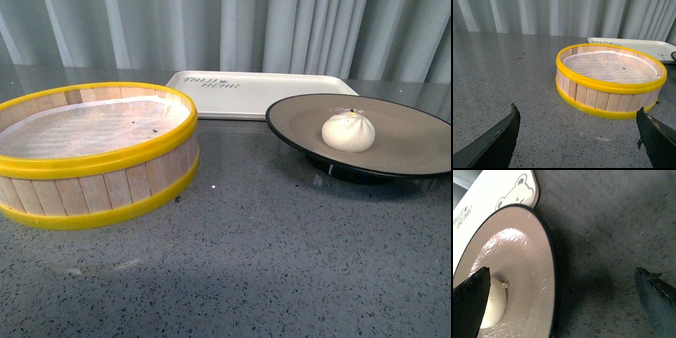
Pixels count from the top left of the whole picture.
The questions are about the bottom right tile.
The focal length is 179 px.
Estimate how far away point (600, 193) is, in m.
0.190
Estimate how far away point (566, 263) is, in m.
0.190
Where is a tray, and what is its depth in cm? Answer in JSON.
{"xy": [489, 207], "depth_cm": 38.2}
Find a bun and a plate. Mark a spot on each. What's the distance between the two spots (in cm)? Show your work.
Bun: at (495, 306), depth ≈ 19.5 cm
Plate: at (520, 257), depth ≈ 21.4 cm
Offset across the image ≈ 5.7 cm
Depth offset = 21.4 - 19.5 = 1.9 cm
Distance = √(offset across the image² + depth offset²) = √(5.7² + 1.9²) = 6.0 cm
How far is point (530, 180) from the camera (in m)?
0.294
